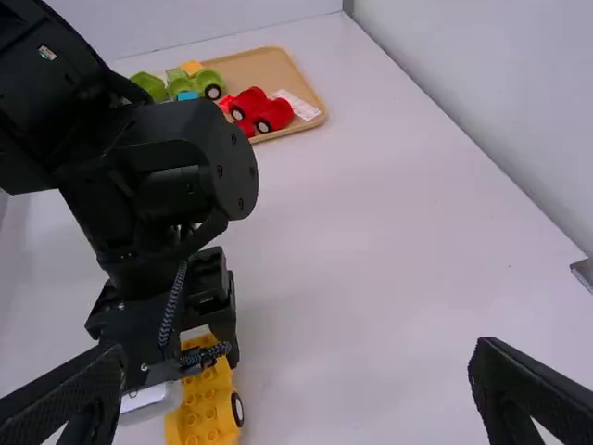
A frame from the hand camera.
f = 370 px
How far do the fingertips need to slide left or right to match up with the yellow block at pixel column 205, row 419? 7.6 cm left
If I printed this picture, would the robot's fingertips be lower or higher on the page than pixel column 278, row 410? higher
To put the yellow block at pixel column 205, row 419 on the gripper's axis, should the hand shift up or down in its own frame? down
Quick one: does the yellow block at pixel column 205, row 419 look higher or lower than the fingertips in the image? lower
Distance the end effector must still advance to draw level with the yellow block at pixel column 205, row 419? approximately 12.5 cm
